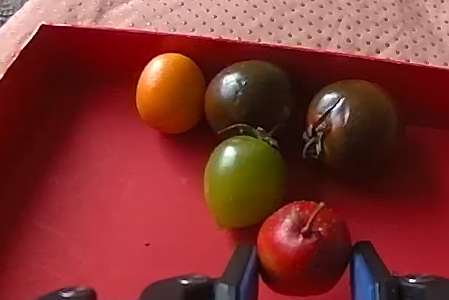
Operator: If the green tomato @ (x=245, y=177) is to end up where the small orange fruit @ (x=168, y=95) is now, must it go left or right in the camera view?
1. left
2. right
Robot: 1.
Operator: Reading the scene left to right like a line of text, which comes first, the small orange fruit @ (x=168, y=95) or the green tomato @ (x=245, y=177)?
1. the small orange fruit
2. the green tomato
Robot: 1.
